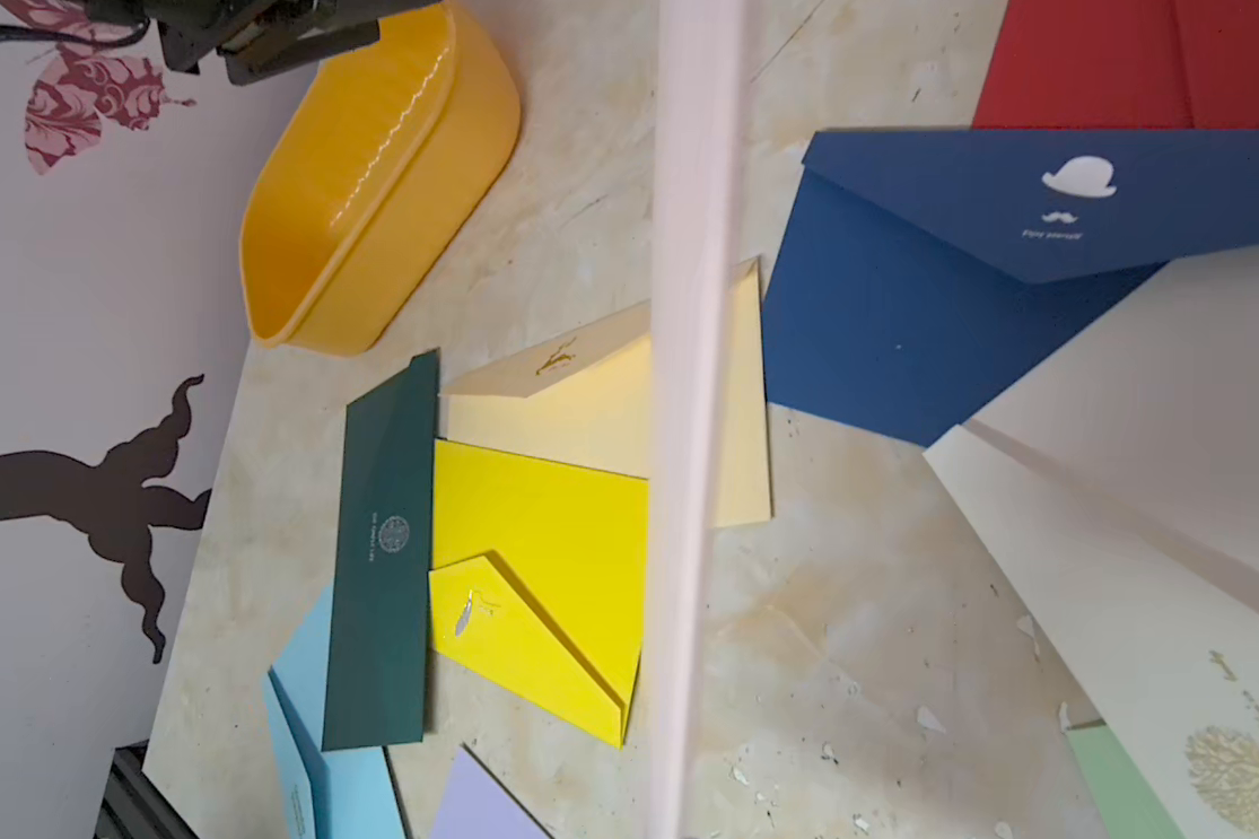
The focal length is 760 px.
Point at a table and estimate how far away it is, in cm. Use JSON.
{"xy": [864, 653], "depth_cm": 27.5}
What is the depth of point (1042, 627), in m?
0.238
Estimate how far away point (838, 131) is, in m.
0.330
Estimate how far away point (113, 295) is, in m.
0.664
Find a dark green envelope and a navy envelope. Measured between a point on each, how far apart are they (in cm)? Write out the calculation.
Dark green envelope: at (384, 559), depth ≈ 48.0 cm
Navy envelope: at (935, 300), depth ≈ 28.4 cm
Offset in the image plane ≈ 29.6 cm
Depth offset = 48.0 − 28.4 = 19.6 cm
Distance = √(offset in the image plane² + depth offset²) = √(29.6² + 19.6²) = 35.5 cm
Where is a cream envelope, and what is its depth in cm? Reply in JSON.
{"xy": [583, 395], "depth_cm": 39.8}
